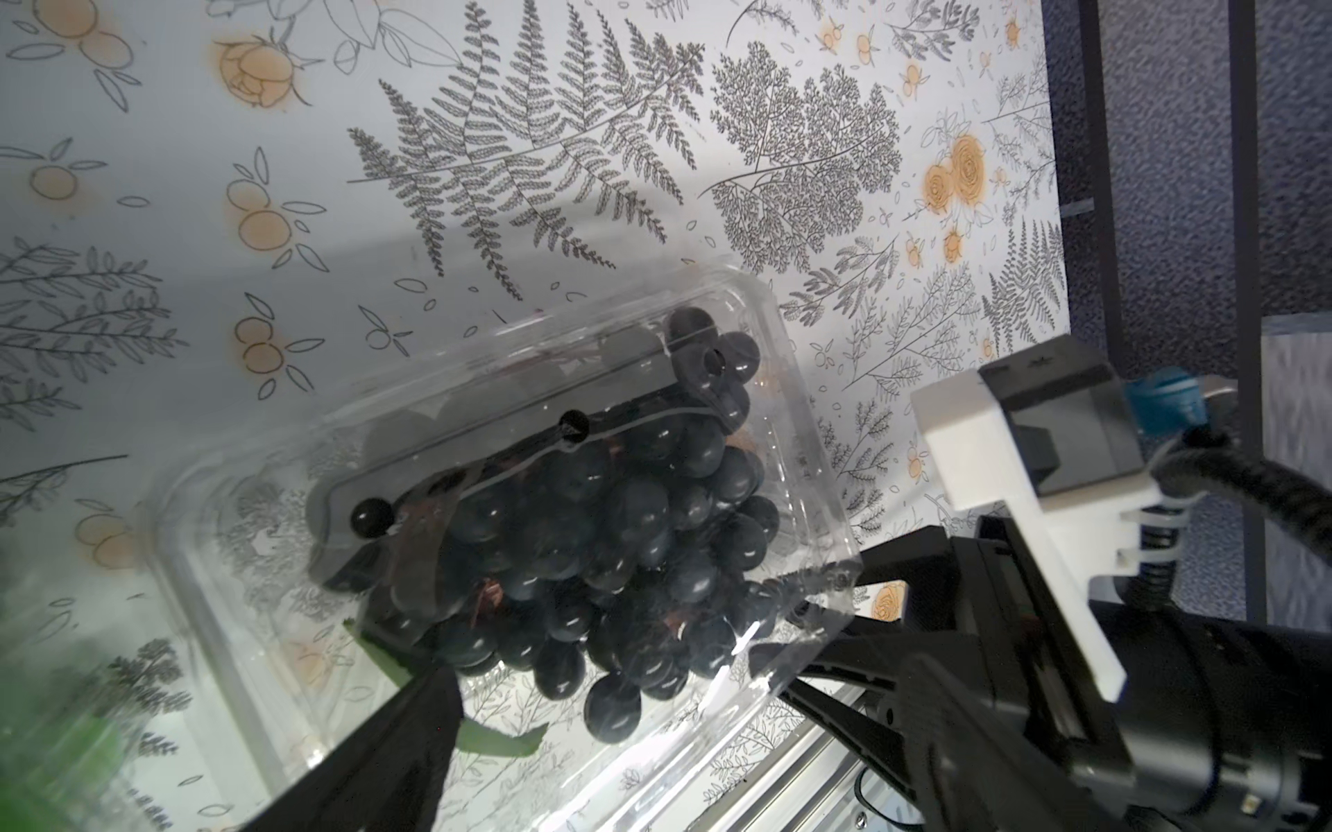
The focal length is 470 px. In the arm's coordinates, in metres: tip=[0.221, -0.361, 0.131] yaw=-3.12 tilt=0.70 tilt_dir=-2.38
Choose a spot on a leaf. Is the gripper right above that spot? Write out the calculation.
Leaf: at (363, 30)
Spot straight below the gripper: (528, 542)
Error right in the picture: about -0.054 m
Error up in the picture: about 0.168 m
Picture right, in the arm's axes = (cos(yaw), sin(yaw)) = (cos(-3.12), sin(-3.12)) = (-1.000, -0.022)
Picture up, in the arm's axes = (-sin(yaw), cos(yaw)) = (0.022, -1.000)
Move = error right * picture right + error up * picture up = -0.054 * (-1.000, -0.022) + 0.168 * (0.022, -1.000) = (0.058, -0.167) m
Goal = tip + move = (0.221, -0.361) + (0.058, -0.167) = (0.279, -0.528) m
Length of the move = sqrt(0.058^2 + (-0.167)^2) = 0.177 m
Lined up (within 0.02 m)? 0.177 >= 0.02, so no
